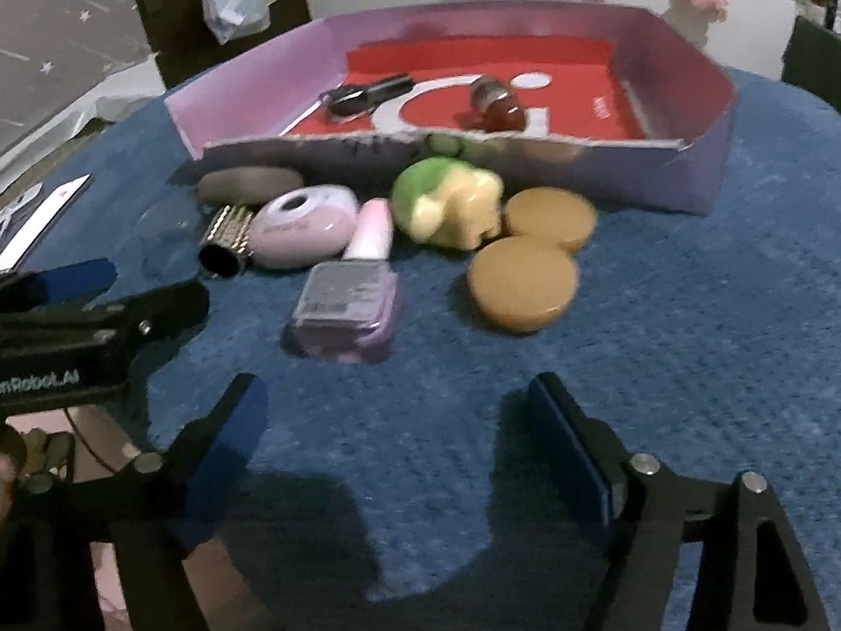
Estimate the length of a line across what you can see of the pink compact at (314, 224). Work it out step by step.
Actual span ≈ 5.2 cm
Endpoints: (247, 242), (358, 213)
Span in pixels = sqrt((358 - 247)^2 + (242 - 213)^2) = 115 px
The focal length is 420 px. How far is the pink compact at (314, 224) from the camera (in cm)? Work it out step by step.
Depth = focal length * actual span / span in pixels = 420 * 5.2 / 115 = 19.0 cm
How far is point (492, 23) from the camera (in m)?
0.327
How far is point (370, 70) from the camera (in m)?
0.382
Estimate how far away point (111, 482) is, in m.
0.063
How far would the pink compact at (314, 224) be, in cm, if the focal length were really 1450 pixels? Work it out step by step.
Depth = focal length * actual span / span in pixels = 1450 * 5.2 / 115 = 65.6 cm
